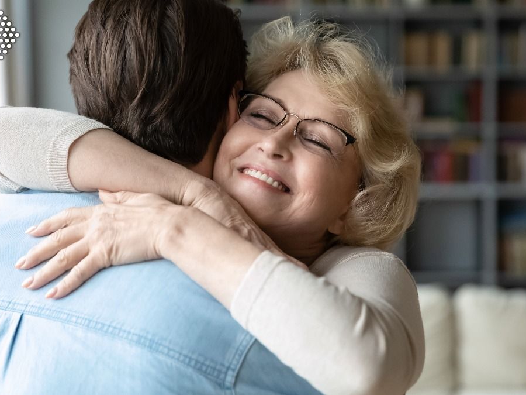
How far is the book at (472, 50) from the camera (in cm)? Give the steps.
Endpoints: (473, 29), (471, 71)
Real size ~ 32.0 cm
Apparent size = sqrt((473 - 471)**2 + (71 - 29)**2) = 42 px
Focal length ~ 740 px
Depth = focal length * real size / apparent size = 740 * 32.0 / 42 = 563.8 cm
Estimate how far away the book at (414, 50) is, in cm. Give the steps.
Endpoints: (417, 31), (417, 68)
Real size ~ 28.4 cm
Apparent size = 68 - 31 = 37 px
Depth = focal length * real size / apparent size = 740 * 28.4 / 37 = 568.0 cm
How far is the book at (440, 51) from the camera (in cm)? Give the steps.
Endpoints: (441, 30), (441, 72)
Real size ~ 31.9 cm
Apparent size = 72 - 30 = 42 px
Depth = focal length * real size / apparent size = 740 * 31.9 / 42 = 562.0 cm
